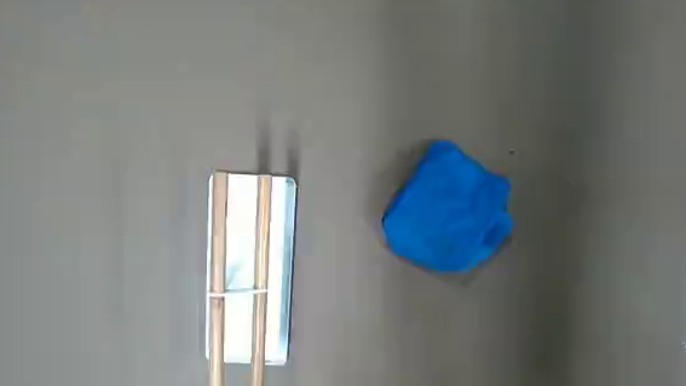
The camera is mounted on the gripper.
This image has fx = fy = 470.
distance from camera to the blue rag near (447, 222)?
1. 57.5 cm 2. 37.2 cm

1. 57.5 cm

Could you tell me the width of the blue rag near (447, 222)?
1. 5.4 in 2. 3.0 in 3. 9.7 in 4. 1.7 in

1. 5.4 in

